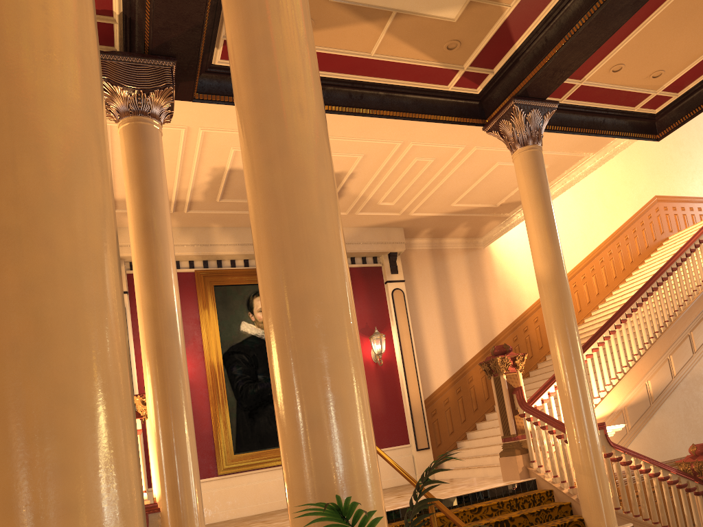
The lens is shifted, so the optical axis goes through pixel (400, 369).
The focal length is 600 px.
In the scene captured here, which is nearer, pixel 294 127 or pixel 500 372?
pixel 294 127

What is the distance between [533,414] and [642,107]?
4522 millimetres

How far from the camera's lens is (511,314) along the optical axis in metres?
12.8

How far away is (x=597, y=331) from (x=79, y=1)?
27.1 ft

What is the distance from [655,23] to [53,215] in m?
7.20

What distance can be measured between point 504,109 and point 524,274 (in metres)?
6.48

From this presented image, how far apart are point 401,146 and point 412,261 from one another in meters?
3.87

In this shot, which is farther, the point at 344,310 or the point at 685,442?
the point at 685,442

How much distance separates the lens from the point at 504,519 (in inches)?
256

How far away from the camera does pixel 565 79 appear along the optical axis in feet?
21.8

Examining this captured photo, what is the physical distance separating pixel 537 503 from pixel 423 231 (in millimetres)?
6529

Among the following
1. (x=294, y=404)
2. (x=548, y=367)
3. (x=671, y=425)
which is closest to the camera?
(x=294, y=404)

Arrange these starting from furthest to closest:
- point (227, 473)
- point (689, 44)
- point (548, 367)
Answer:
point (548, 367)
point (227, 473)
point (689, 44)

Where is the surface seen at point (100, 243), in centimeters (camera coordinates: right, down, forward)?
(-58, -24, 115)

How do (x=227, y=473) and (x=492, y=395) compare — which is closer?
(x=227, y=473)

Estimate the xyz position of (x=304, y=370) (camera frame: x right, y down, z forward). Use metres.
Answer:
(-0.33, 0.00, 2.08)

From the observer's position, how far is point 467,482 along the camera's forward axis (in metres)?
8.80

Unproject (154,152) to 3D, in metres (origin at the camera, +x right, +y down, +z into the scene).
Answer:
(-2.16, -1.90, 5.22)

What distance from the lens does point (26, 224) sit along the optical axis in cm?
104

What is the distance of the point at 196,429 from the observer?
31.5ft

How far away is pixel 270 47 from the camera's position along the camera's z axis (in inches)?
88.4

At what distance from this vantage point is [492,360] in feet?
25.5

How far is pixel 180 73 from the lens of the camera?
5490 mm
